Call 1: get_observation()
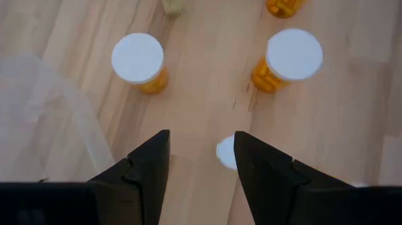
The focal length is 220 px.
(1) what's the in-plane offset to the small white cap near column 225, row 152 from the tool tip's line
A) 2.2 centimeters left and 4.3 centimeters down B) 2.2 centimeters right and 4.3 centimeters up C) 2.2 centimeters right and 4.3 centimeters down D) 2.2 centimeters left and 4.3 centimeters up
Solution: C
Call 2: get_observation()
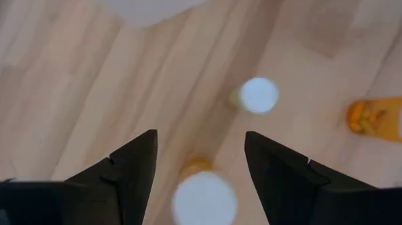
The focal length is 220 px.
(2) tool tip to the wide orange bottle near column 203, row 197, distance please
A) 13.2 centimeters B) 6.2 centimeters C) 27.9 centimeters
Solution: B
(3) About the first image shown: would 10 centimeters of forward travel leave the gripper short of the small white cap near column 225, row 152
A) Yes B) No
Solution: B
